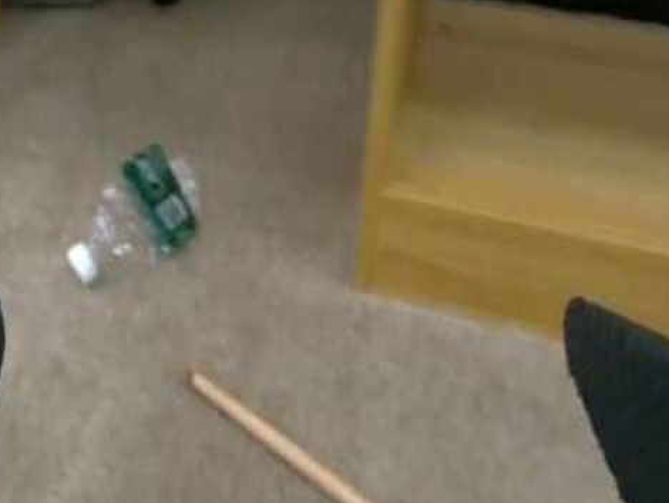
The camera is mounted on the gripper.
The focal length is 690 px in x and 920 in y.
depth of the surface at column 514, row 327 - 26 inches
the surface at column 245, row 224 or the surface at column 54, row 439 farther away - The surface at column 245, row 224
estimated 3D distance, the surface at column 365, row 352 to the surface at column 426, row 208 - 4 inches
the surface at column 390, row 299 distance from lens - 27 inches
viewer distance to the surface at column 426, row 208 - 25 inches
